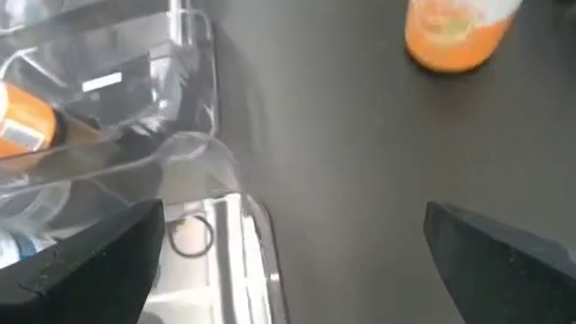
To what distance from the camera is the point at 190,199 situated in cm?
29.4

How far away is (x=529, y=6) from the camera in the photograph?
291 millimetres

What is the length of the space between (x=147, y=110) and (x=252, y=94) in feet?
0.303

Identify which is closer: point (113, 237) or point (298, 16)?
point (113, 237)

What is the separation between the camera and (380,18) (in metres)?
0.309

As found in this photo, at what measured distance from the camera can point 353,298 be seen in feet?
0.840

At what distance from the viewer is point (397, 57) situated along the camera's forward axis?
29.7cm

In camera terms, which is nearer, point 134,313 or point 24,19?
point 134,313

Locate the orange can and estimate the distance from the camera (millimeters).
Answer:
(6, 124), 255 millimeters

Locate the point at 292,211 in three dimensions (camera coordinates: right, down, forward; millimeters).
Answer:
(3, 36, 278)

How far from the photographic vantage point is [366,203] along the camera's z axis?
271 mm

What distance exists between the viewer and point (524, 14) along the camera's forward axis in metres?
0.290

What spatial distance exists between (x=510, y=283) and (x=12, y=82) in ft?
1.442

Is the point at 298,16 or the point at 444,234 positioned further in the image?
the point at 298,16

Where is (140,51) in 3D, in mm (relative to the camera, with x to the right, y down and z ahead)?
(-136, -102, 343)

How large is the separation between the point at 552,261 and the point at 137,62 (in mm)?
344

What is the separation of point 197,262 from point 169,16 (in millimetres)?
226

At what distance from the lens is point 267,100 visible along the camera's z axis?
30.6 cm
